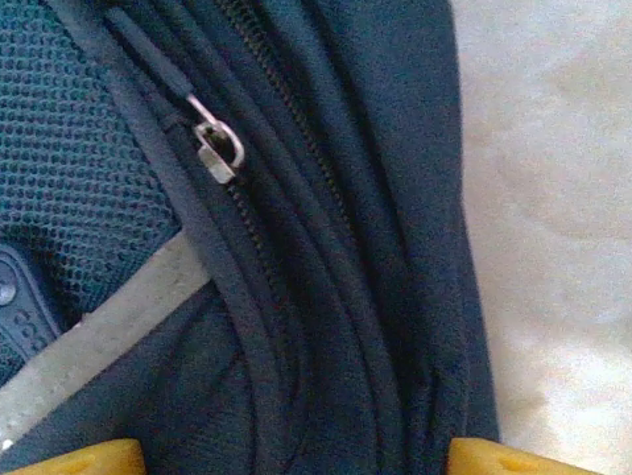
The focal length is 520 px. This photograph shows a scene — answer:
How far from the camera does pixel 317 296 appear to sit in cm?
10.6

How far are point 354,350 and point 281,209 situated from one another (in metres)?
0.032

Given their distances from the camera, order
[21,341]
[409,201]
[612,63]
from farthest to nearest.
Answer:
[612,63] > [409,201] > [21,341]

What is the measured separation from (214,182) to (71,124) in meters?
0.027

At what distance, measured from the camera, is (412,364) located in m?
0.113

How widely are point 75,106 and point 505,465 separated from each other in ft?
0.304

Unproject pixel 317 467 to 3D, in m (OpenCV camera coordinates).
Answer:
(0.000, 0.049, 0.108)

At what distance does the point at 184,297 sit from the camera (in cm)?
9.2

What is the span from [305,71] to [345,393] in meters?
0.067

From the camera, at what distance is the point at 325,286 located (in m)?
0.105

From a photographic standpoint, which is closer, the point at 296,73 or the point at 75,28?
the point at 75,28

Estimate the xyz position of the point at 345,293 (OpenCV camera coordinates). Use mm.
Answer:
(6, 12, 106)

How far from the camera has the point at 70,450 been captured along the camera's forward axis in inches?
3.52

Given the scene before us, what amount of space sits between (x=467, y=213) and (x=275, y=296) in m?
0.065

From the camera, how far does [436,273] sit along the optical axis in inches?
4.33

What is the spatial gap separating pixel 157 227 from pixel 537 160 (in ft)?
0.328

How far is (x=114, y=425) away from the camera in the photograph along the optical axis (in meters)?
0.091

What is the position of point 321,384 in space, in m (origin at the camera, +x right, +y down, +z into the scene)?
(0.001, 0.031, 0.108)

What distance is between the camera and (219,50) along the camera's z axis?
104 mm

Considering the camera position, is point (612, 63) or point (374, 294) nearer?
point (374, 294)

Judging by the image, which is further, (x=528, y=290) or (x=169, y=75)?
(x=528, y=290)

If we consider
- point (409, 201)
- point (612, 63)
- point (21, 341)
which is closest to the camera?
point (21, 341)

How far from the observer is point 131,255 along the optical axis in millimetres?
91
